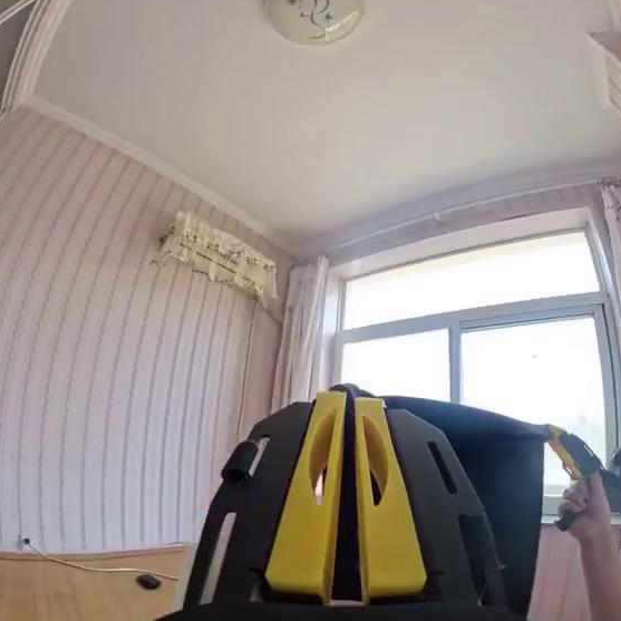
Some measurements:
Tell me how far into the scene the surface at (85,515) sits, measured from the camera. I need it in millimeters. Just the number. 1525
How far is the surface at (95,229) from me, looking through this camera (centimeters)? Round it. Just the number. 225
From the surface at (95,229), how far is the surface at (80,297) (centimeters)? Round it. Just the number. 58
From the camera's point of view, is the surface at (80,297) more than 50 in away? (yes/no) yes
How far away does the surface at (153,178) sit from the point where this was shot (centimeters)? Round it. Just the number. 270
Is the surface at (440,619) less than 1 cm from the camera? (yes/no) no
